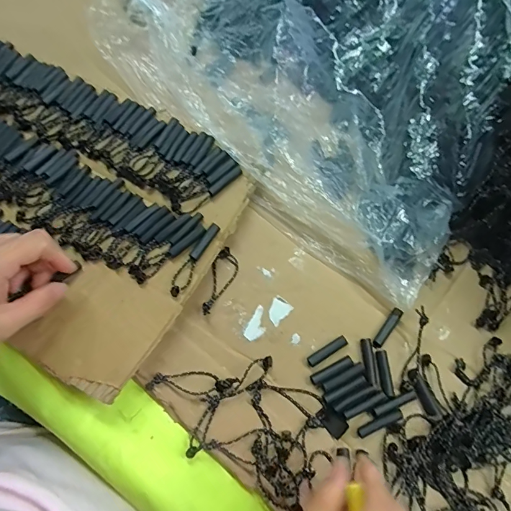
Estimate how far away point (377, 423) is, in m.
0.31
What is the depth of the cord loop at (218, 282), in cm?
35.4
